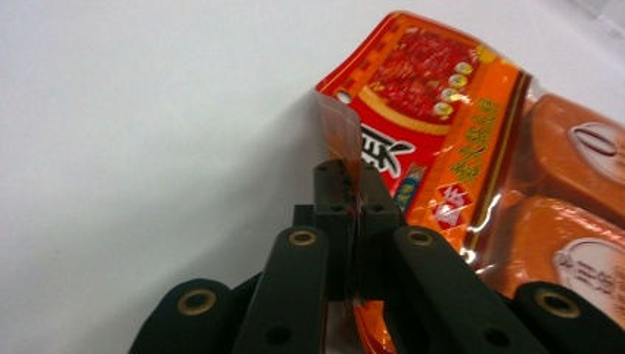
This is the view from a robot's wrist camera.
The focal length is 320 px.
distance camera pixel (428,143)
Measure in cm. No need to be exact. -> 14
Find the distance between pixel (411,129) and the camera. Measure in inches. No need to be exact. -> 6
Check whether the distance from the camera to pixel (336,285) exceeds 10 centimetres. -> no
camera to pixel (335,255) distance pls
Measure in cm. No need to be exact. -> 8
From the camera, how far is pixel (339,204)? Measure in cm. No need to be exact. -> 8
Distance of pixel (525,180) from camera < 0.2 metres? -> yes
